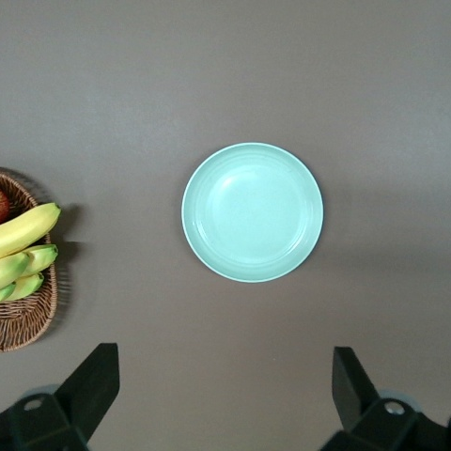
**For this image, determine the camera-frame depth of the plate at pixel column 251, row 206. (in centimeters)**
I'd estimate 53.3 centimeters.

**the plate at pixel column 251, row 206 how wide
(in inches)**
Somewhere near 7.9 inches.

